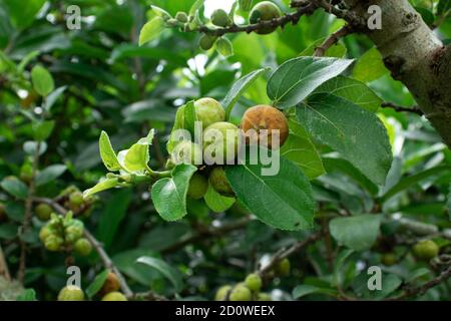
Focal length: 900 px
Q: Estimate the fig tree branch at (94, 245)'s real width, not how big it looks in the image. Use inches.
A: 0.3 in.
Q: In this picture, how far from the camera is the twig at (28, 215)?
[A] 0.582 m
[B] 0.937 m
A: B
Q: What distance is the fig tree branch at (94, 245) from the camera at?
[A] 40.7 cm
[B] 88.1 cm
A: B
